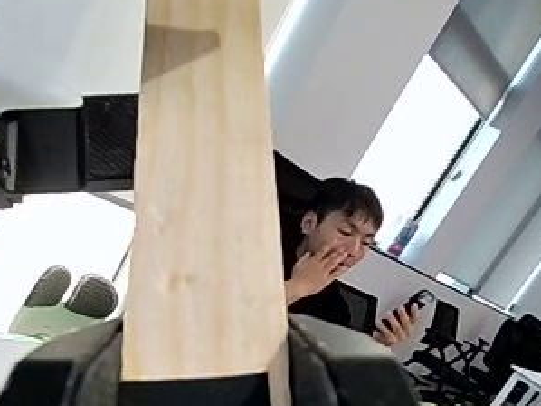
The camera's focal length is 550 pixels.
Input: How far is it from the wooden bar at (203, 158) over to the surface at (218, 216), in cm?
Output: approximately 1.5 cm
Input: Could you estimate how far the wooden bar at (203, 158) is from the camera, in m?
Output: approximately 0.119 m
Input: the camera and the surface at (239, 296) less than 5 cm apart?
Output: no
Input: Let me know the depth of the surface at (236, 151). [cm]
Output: approximately 12.0 cm
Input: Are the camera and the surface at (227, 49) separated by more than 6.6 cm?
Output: yes
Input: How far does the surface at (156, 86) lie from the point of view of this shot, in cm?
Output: approximately 12.9 cm
